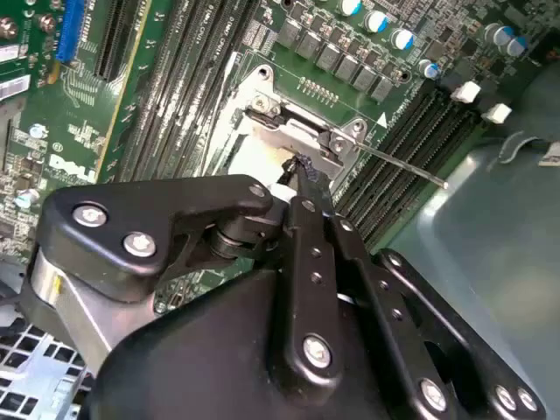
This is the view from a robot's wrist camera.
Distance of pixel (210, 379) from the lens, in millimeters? 58 mm
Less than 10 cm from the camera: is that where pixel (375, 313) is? yep
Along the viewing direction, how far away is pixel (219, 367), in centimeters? 6.1 cm
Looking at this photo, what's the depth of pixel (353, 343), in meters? 0.083 m
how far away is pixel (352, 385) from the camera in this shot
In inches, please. 2.8 in
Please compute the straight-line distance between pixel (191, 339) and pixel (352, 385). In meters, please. 0.035 m
